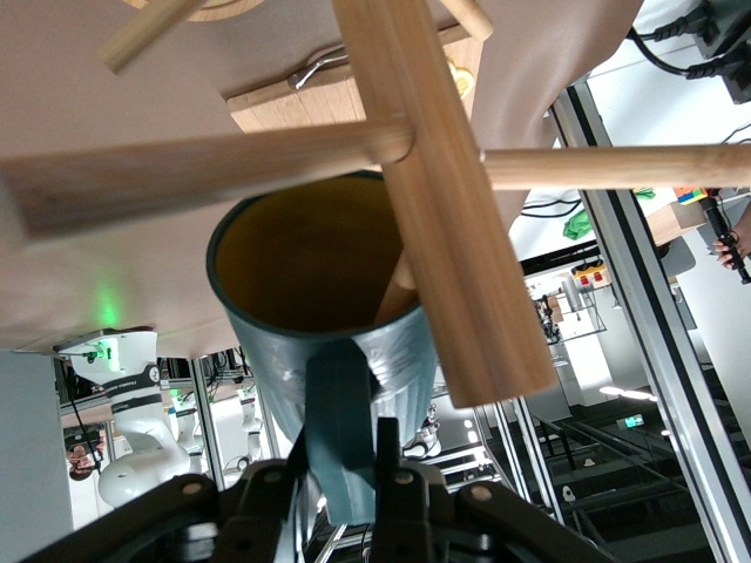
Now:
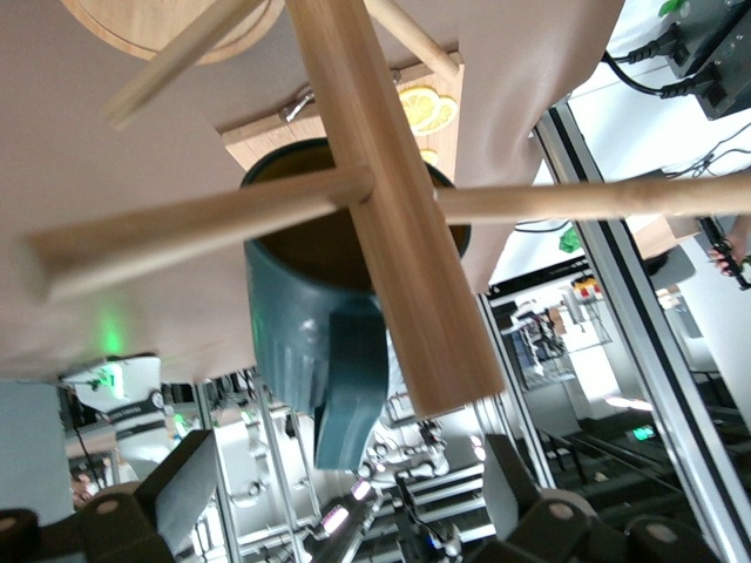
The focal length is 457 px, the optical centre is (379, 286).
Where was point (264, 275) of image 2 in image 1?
moved
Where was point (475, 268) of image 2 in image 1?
hidden
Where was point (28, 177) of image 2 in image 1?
[22, 138]
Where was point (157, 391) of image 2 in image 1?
[154, 365]
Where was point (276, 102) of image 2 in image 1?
[285, 68]
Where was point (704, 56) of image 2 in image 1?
[735, 35]
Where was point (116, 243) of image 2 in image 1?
[121, 182]
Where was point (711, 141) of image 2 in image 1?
[728, 129]
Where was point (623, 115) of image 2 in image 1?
[641, 98]
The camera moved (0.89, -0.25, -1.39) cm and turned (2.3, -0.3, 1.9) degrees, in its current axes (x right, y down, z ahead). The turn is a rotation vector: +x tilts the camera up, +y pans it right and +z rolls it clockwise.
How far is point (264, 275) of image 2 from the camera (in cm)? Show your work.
In image 1: it moved, so can't triangulate
Depth: about 14.0 cm
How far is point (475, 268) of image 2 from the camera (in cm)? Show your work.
In image 1: hidden, so can't triangulate
Depth: about 133.3 cm
